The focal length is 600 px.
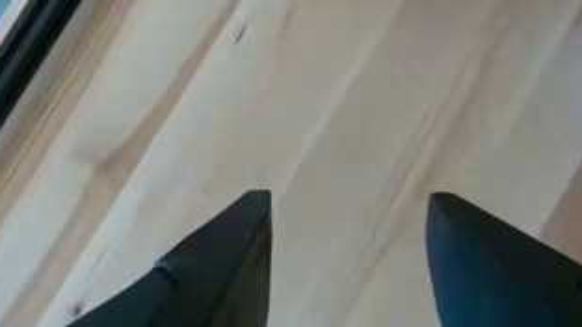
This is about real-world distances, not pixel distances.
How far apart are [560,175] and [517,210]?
0.03 m

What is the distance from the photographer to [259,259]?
8.7cm

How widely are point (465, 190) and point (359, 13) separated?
123 mm

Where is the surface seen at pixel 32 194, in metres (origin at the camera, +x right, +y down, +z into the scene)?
(-0.166, 0.019, 0.394)

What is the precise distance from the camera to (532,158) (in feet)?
1.11

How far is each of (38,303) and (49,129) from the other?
111mm

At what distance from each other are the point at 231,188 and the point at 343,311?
9.8 cm

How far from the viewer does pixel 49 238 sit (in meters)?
0.39

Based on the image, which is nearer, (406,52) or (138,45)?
(406,52)

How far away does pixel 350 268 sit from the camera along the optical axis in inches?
13.97

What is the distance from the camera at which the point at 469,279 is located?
0.09 meters

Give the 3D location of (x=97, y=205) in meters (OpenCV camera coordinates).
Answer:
(-0.122, 0.026, 0.386)

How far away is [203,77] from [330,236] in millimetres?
126

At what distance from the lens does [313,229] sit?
0.36 meters

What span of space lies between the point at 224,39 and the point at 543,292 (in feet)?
1.08

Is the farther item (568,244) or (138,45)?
(138,45)

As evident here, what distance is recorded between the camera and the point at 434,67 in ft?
1.15

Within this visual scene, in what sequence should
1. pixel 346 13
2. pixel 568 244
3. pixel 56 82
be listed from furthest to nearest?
1. pixel 56 82
2. pixel 346 13
3. pixel 568 244

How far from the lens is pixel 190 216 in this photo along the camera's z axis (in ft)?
1.23

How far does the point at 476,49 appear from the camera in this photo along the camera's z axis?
1.139ft

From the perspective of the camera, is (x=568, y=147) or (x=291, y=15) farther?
(x=291, y=15)

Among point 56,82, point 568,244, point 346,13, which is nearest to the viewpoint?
point 568,244

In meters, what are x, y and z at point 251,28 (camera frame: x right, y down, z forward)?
(-0.024, -0.085, 0.373)
